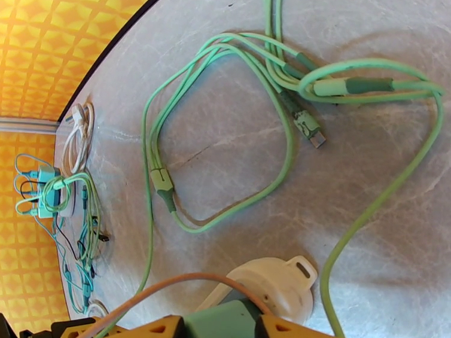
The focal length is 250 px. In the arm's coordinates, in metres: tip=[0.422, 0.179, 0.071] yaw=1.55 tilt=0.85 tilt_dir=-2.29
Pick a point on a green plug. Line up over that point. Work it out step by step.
Green plug: pixel (224, 325)
Spot straight below the gripper: (272, 291)
Gap right in the image ≈ -0.003 m
Gap up in the image ≈ -0.006 m
Image right, in the arm's axes = (cos(yaw), sin(yaw)) = (cos(1.55), sin(1.55)) = (0.021, 1.000)
Image up, in the arm's axes = (-sin(yaw), cos(yaw)) = (-1.000, 0.021)
Move = gap right × image right + gap up × image up = -0.003 × (0.021, 1.000) + (-0.006) × (-1.000, 0.021) = (0.006, -0.003) m
New position = tip + move = (0.422, 0.179) + (0.006, -0.003) = (0.428, 0.176) m
Distance to move = √(0.006² + (-0.003)²) = 0.007 m
Lined up before the move (within 0.02 m)? 0.007 < 0.02, so yes
